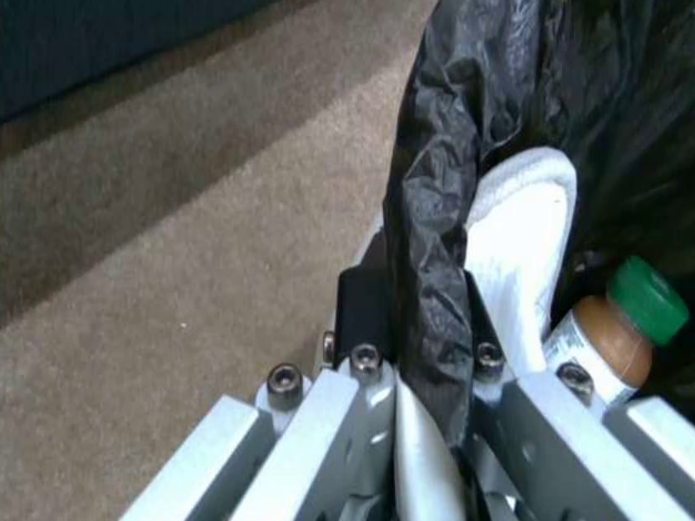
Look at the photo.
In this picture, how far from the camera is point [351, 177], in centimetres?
51.8
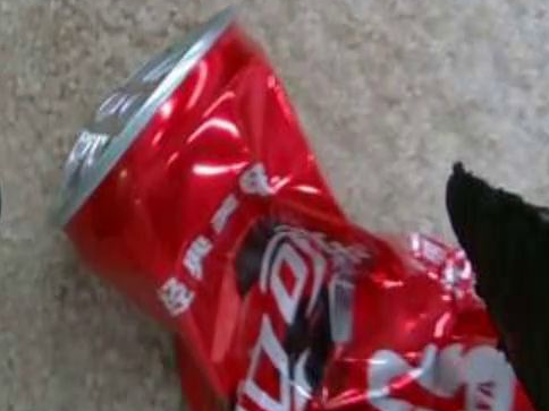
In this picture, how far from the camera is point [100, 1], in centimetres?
15.3
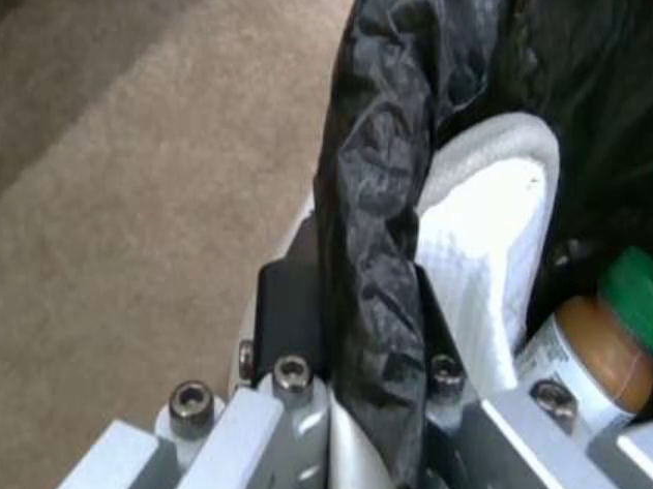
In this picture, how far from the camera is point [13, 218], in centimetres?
43.5
